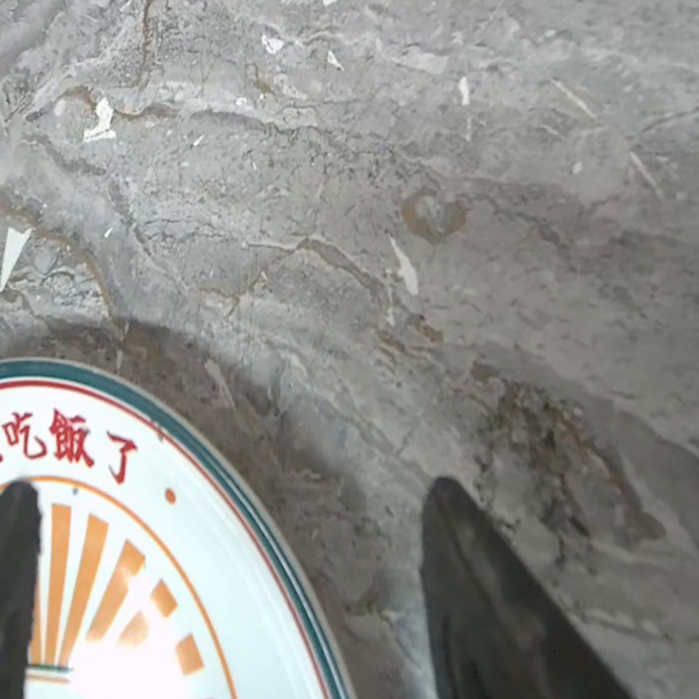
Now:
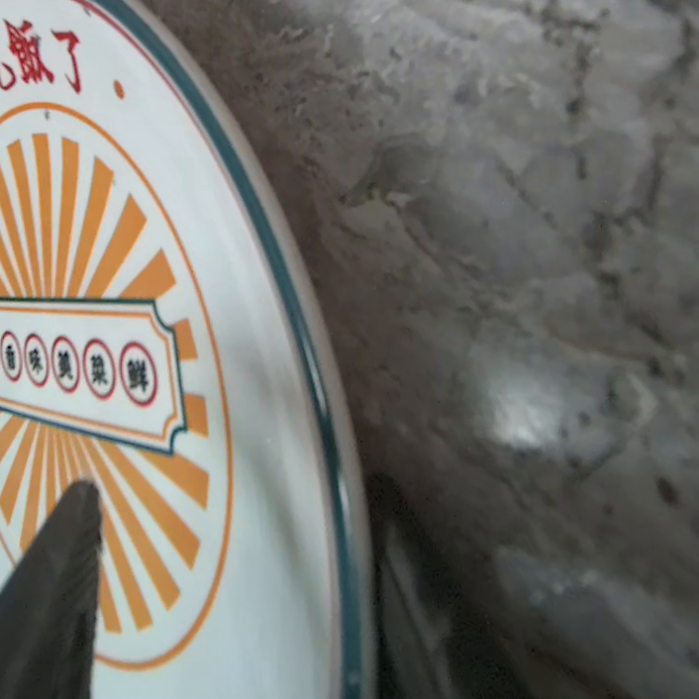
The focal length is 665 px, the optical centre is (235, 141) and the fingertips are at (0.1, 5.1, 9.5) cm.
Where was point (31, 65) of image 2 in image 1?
[69, 447]
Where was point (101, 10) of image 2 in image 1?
[173, 439]
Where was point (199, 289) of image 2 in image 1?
[229, 675]
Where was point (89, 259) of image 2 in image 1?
[106, 633]
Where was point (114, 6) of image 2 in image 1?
[186, 440]
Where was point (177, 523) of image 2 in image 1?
out of view
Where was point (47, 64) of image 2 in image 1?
[89, 452]
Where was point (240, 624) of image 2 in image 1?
out of view
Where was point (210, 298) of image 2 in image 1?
[241, 685]
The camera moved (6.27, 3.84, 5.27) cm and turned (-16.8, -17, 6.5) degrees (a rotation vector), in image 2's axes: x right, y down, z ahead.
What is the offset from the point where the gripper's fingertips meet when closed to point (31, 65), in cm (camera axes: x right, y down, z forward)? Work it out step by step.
In image 1: (69, 447)
Lens distortion: small
Corrected for the turn = (69, 447) rotated by (16.8, 17, -6.5) degrees = (297, 233)
Parallax in x = 297 - 31 = 266 px
Pixels from centre = 297 - 235 = 62 px
Depth = (focal length × move right - pixels from centre × move ahead) / parallax = (665 × 6.27 - 62 × 5.27) / 266 = (4169.55 - 326.74) / 266 = 3842.81 / 266 = 14.4 cm
Right of the camera = (x - centre x) × depth / focal length = (31 - 235) × 14.4 / 665 = -4.4 cm
Down from the camera = (y - centre y) × depth / focal length = (65 - 141) × 14.4 / 665 = -1.6 cm
From the fingertips = (right, down, depth) - fingertips = (-4.4, -1.6, 14.4) - (0.1, 5.1, 9.5) = (-4.5, -6.7, 4.9) cm
Between the fingers? no
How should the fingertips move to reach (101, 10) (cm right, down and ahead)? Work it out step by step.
In image 1: (173, 439)
Lens distortion: small
Corrected for the turn = (173, 439) rotated by (16.8, 17, -6.5) degrees = (392, 224)
Parallax in x = 392 - 101 = 291 px
Pixels from centre = 392 - 235 = 157 px
Depth = (focal length × move right - pixels from centre × move ahead) / parallax = (665 × 6.27 - 157 × 5.27) / 291 = (4169.55 - 827.39) / 291 = 3342.16 / 291 = 11.5 cm
Right of the camera ≈ -2.3 cm
Down from the camera ≈ -2.1 cm
From the fingertips = (right, down, depth) - fingertips = (-2.3, -2.1, 11.5) - (0.1, 5.1, 9.5) = (-2.4, -7.2, 2.0) cm
Between the fingers? no
